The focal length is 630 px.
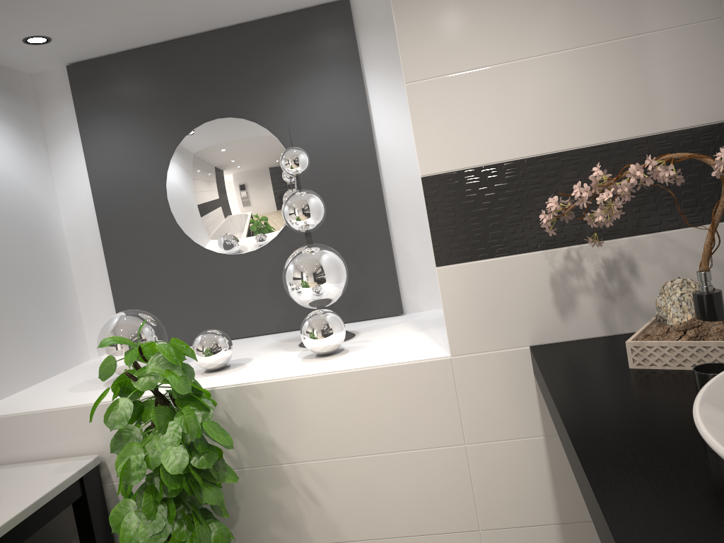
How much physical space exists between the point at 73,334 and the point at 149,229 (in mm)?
624

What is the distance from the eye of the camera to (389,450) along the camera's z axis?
6.52 ft

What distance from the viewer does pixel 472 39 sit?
1.83m

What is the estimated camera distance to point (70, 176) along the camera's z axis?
2.99m

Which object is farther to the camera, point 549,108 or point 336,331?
point 336,331

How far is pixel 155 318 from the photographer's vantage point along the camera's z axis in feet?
8.08

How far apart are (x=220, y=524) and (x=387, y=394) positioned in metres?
0.62

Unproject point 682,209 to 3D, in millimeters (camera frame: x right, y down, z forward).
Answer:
(913, -118, 1785)

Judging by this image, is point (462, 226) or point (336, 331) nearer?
point (462, 226)

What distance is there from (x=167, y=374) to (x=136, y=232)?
134cm

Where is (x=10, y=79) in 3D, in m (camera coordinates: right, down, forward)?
(-1.58, -0.77, 2.83)

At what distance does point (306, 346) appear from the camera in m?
2.21

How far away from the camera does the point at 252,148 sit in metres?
2.78

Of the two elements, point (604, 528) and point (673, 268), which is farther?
point (673, 268)

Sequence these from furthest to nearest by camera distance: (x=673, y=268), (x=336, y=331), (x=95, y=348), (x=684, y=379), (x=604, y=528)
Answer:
(x=95, y=348), (x=336, y=331), (x=673, y=268), (x=684, y=379), (x=604, y=528)

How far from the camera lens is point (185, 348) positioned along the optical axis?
6.14 feet

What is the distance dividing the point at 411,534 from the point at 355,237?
49.2 inches

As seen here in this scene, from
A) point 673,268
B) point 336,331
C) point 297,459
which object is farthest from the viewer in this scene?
point 336,331

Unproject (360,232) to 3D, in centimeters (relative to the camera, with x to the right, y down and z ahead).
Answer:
(0, -8, 277)

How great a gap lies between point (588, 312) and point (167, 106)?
204 centimetres

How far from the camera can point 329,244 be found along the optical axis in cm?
280

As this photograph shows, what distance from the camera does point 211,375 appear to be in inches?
88.6

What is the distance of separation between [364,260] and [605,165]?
123cm
